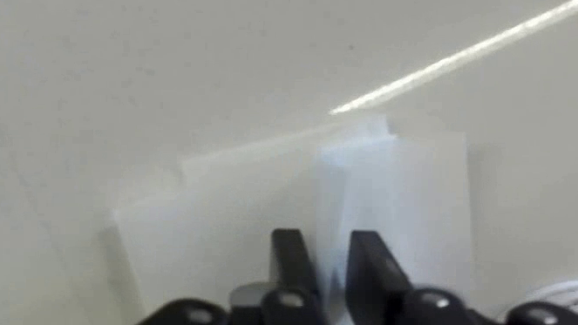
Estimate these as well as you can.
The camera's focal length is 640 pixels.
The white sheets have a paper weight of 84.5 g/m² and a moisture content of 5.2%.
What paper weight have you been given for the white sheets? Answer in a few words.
84.5 g/m²

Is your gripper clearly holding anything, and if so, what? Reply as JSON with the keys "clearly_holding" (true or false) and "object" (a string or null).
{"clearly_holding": false, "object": null}

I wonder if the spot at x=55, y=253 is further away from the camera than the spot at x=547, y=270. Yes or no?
no

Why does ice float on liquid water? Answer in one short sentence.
Ice floats because it is less dense than liquid water.

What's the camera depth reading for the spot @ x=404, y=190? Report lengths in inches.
8 in

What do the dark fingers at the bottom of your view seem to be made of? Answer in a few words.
Black plastic or rubber, it seems.

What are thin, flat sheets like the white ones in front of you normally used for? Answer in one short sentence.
Sheets of paper are normally used for writing, drawing or printing on.

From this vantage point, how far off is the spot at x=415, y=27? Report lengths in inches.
8 in

